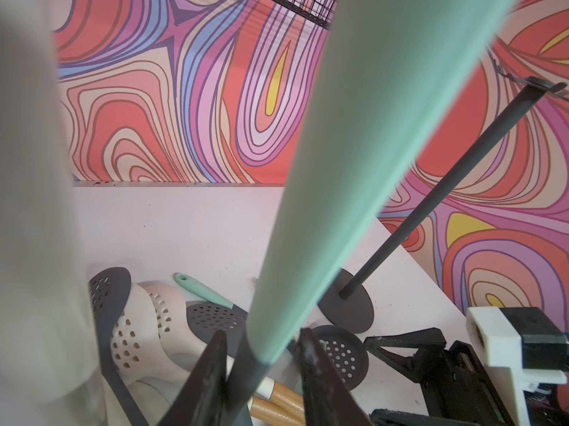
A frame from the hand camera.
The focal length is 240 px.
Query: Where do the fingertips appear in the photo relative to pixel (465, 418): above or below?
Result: above
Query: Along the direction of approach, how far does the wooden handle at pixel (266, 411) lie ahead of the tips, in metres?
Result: 0.082 m
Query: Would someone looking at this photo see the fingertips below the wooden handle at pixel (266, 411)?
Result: no
